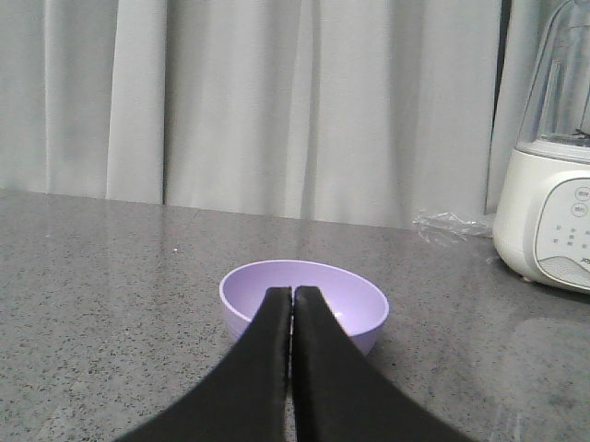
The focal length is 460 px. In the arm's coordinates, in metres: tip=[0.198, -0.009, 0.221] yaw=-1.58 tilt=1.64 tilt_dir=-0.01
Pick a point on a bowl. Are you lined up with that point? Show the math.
Bowl: at (347, 298)
Where the gripper would land, going straight down: below the picture
Gap right in the picture ~ 0.071 m
Gap up in the picture ~ 0.259 m
Picture right, in the arm's axes = (cos(yaw), sin(yaw)) = (cos(-1.58), sin(-1.58)) = (-0.009, -1.000)
Picture up, in the arm's axes = (-sin(yaw), cos(yaw)) = (1.000, -0.009)
Move = gap right * picture right + gap up * picture up = 0.071 * (-0.009, -1.000) + 0.259 * (1.000, -0.009) = (0.258, -0.073) m
New position = tip + move = (0.198, -0.009) + (0.258, -0.073) = (0.456, -0.082) m
Length of the move = sqrt(0.258**2 + (-0.073)**2) = 0.268 m
Lined up (within 0.02 m)? 0.268 >= 0.02, so no
